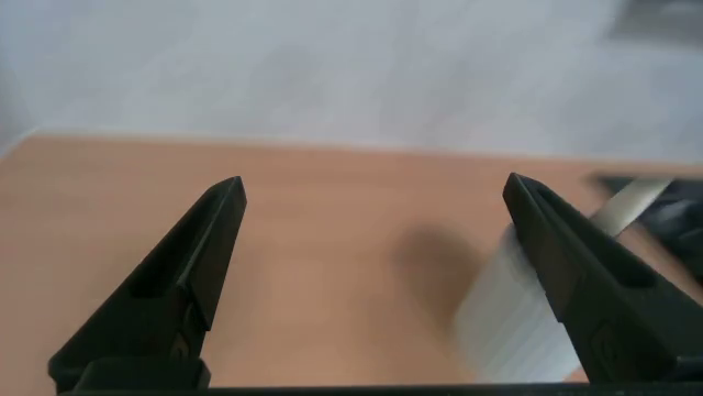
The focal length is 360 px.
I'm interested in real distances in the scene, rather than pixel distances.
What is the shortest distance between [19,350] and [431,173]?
0.715 m

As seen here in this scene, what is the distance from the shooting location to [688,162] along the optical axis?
98.7cm

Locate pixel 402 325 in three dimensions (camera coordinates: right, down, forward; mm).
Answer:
(75, 175, 500)

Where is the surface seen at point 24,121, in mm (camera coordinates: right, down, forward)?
(-642, -157, 686)

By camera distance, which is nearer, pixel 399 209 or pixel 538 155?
pixel 399 209

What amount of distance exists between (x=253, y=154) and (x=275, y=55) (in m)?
0.201

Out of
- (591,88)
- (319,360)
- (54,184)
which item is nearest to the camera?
(319,360)

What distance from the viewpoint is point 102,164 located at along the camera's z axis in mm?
651

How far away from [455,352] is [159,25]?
0.738 metres

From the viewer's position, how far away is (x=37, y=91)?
0.702 metres

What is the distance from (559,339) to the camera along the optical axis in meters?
0.373

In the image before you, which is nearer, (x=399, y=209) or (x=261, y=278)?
(x=261, y=278)

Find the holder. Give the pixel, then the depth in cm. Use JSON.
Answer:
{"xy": [511, 314], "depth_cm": 40.6}

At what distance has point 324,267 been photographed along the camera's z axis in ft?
1.812

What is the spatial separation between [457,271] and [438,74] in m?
0.418

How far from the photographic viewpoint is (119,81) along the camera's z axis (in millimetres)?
703

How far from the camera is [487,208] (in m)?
0.713

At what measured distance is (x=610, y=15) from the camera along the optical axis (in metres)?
0.695
